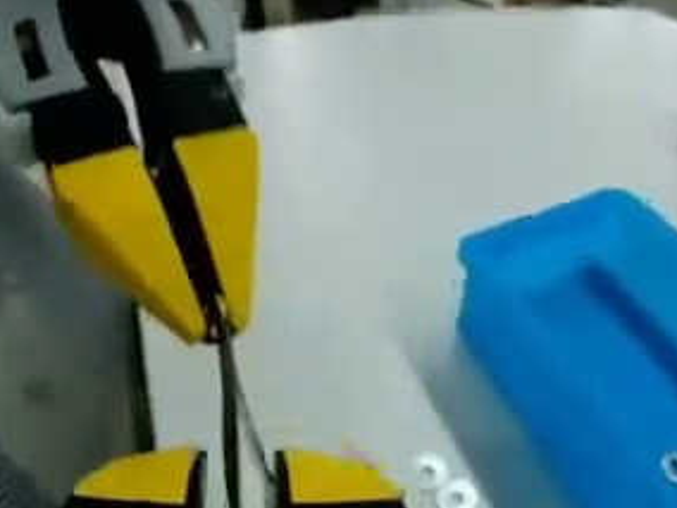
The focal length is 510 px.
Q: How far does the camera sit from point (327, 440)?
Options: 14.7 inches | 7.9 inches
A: 7.9 inches
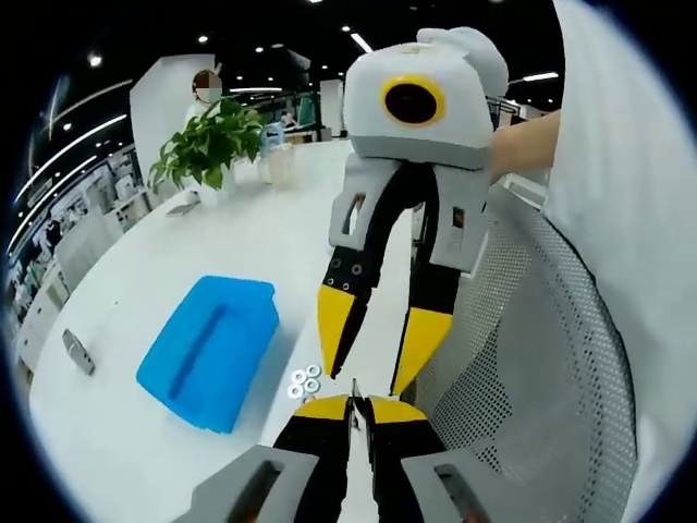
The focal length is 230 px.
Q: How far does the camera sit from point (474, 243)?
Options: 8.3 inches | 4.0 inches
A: 4.0 inches
